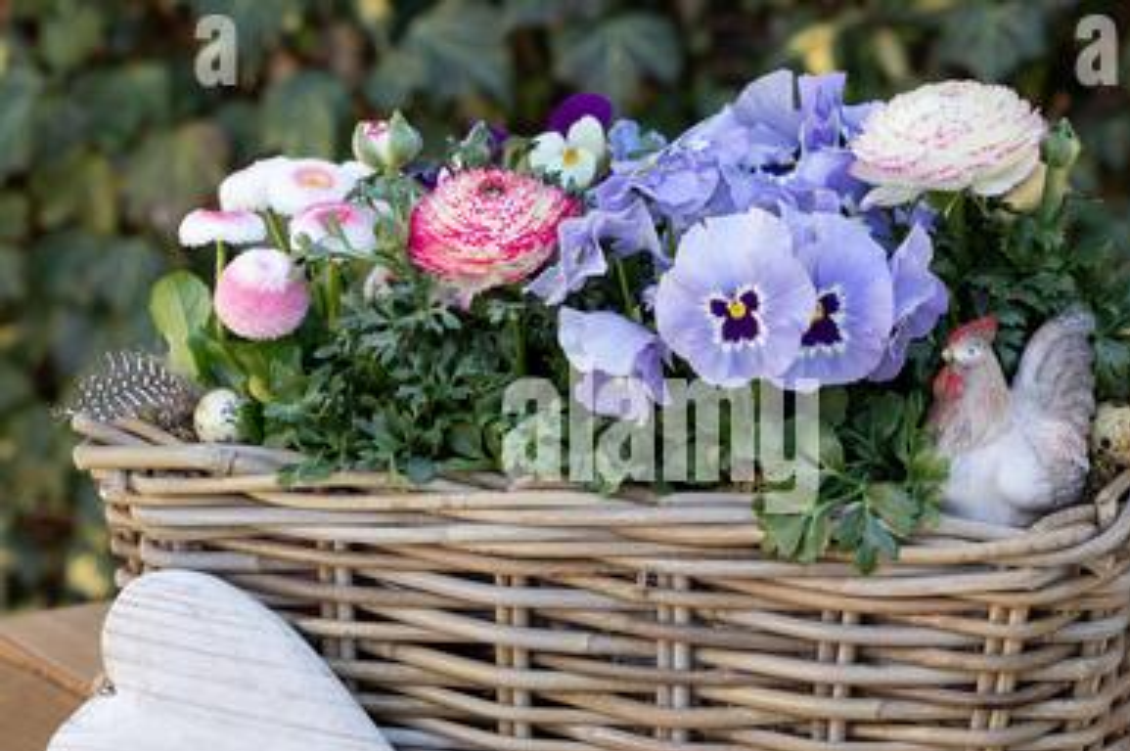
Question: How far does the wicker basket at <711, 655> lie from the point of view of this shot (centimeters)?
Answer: 125.2 centimeters

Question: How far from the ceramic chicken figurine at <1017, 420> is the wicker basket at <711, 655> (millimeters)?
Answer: 147 millimeters

